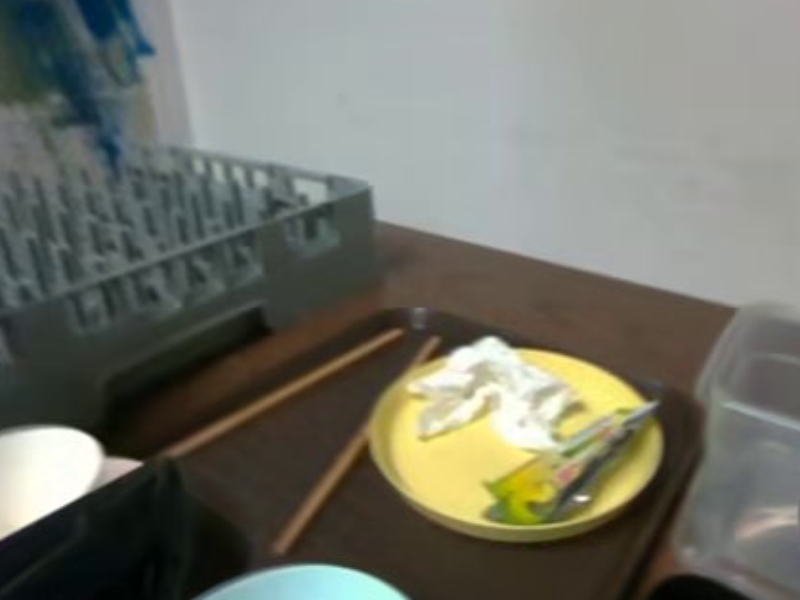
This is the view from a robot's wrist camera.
**Question:** Sharing only one half of the picture, right or left, which half would mostly show the white bowl at (18, 472)? Format: JSON
**Answer:** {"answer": "left"}

**Question:** On which side of the thin wooden chopstick at (348, 457), right or left as the camera sees it, should a brace go so it doesn't tip when the gripper pulls it sideways? Format: JSON
**Answer:** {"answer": "right"}

